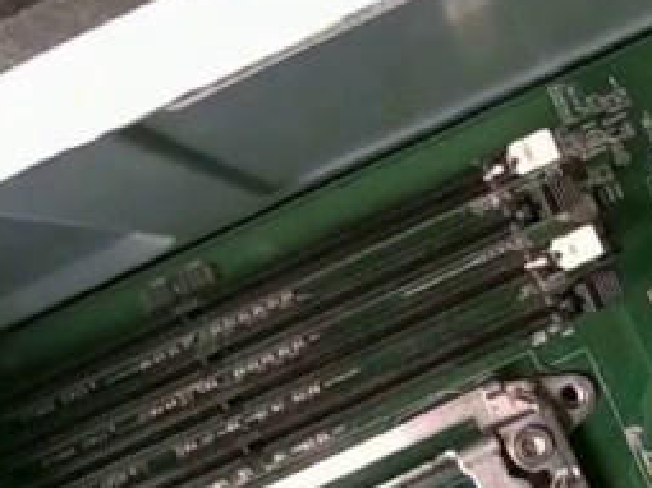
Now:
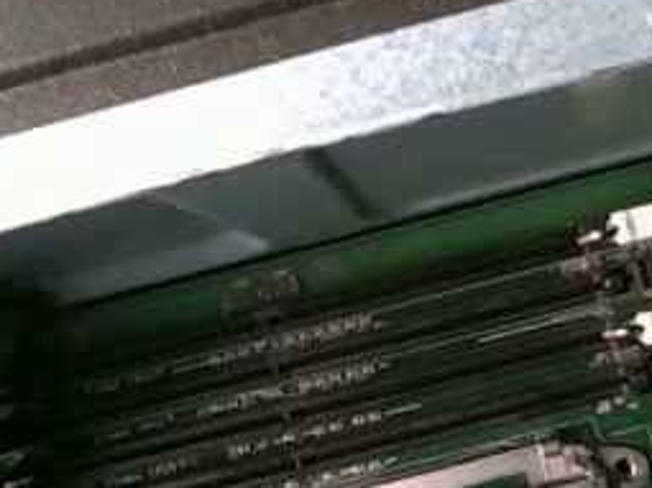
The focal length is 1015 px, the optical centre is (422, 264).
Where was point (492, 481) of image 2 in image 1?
[441, 432]
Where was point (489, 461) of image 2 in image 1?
[435, 412]
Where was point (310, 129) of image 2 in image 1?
[65, 129]
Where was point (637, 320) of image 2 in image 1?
[554, 247]
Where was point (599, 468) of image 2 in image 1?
[544, 400]
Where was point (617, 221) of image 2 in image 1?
[515, 151]
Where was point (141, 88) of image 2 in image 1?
out of view
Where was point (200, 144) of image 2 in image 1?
out of view
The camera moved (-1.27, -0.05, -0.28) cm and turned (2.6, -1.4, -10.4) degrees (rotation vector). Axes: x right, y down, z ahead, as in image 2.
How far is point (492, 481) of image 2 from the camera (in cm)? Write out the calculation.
Match in image 1: (441, 432)
Lens distortion: small
Corrected for the turn = (441, 432) rotated by (-2.6, 1.4, 10.4) degrees = (431, 482)
Parallax in x = 431 - 492 = -61 px
Pixels from centre = 431 - 422 = 9 px
Depth = (focal length * move right - pixels from centre * move ahead) / parallax = (1015 * (-1.27) - 9 * (-0.28)) / (-61) = (-1289.05 - (-2.52)) / (-61) = -1286.53 / (-61) = 21.1 cm
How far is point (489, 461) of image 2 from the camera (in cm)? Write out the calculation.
Match in image 1: (435, 412)
Lens distortion: small
Corrected for the turn = (435, 412) rotated by (-2.6, 1.4, 10.4) degrees = (429, 461)
Parallax in x = 429 - 489 = -60 px
Pixels from centre = 429 - 422 = 7 px
Depth = (focal length * move right - pixels from centre * move ahead) / parallax = (1015 * (-1.27) - 7 * (-0.28)) / (-60) = (-1289.05 - (-1.96)) / (-60) = -1287.09 / (-60) = 21.5 cm
